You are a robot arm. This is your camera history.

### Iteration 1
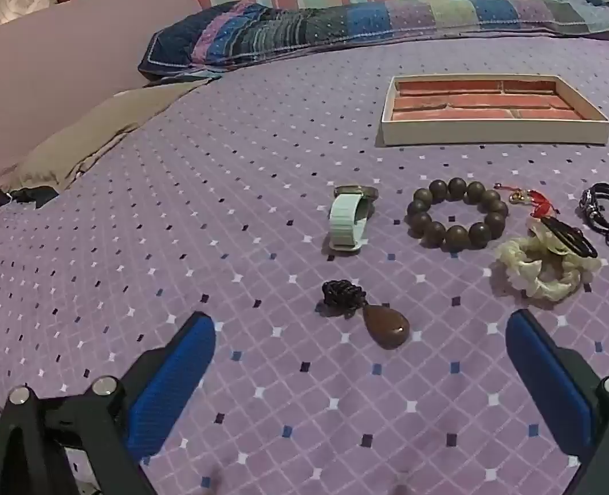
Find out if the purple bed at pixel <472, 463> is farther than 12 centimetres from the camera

yes

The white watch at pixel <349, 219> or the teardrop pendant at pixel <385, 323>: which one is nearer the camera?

the teardrop pendant


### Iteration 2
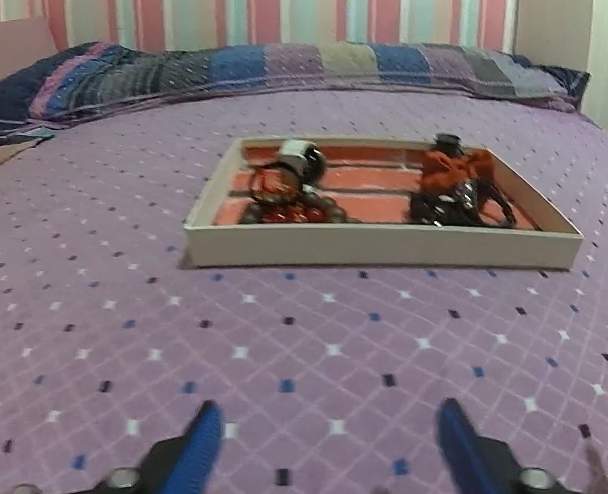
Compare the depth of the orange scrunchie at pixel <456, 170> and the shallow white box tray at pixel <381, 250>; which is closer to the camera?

the shallow white box tray

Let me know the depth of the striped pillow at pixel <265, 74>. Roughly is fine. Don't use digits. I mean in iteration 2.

one hundred two centimetres

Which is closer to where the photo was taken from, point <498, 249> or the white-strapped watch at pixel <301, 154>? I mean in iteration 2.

point <498, 249>

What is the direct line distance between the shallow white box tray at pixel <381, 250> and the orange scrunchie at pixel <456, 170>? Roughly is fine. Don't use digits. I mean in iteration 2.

seventeen centimetres

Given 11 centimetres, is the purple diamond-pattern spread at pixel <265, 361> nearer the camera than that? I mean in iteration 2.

no

